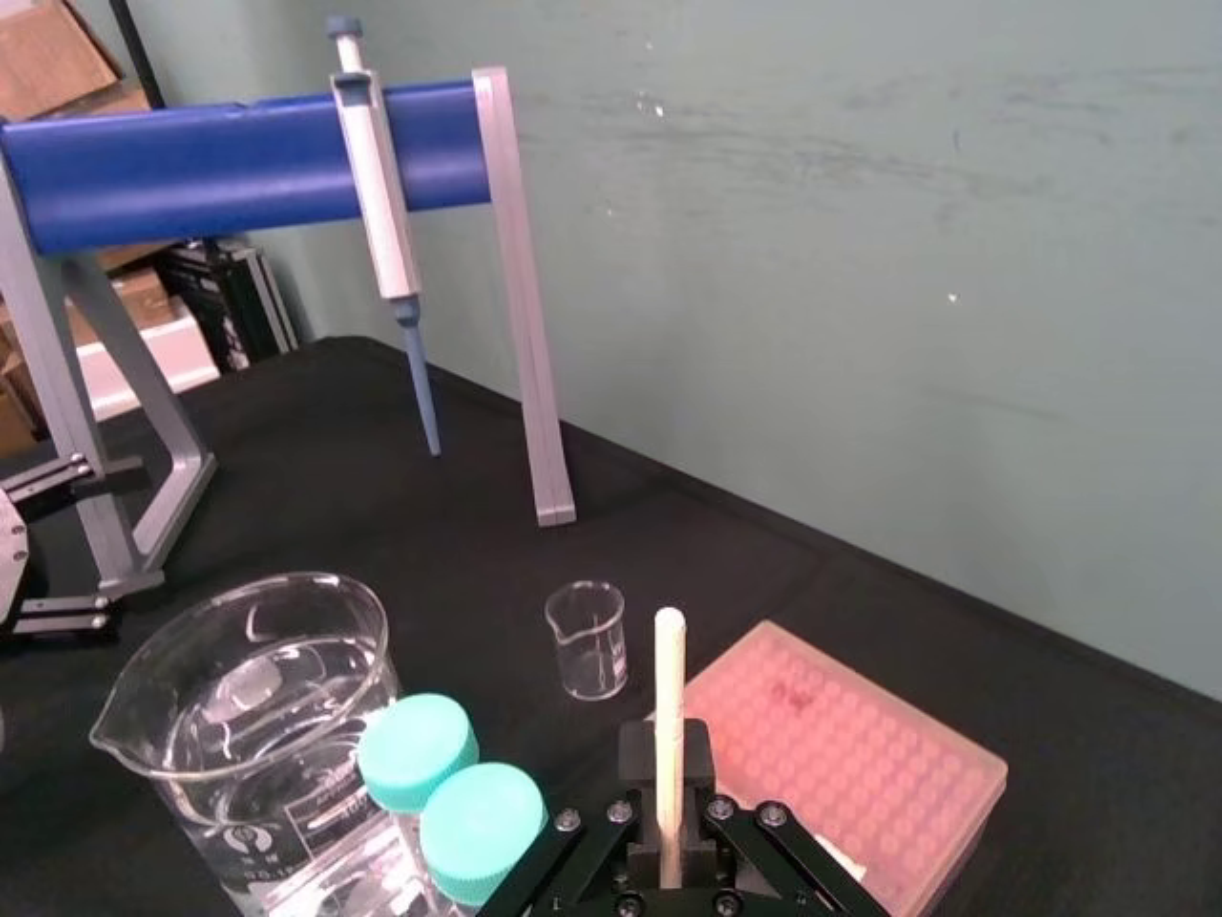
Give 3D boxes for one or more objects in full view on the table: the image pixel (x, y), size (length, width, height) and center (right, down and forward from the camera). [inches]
1. small glass beaker: [585, 619], [1.5, 1.5, 2.0], [-0.4, 3.7, 15.2] in

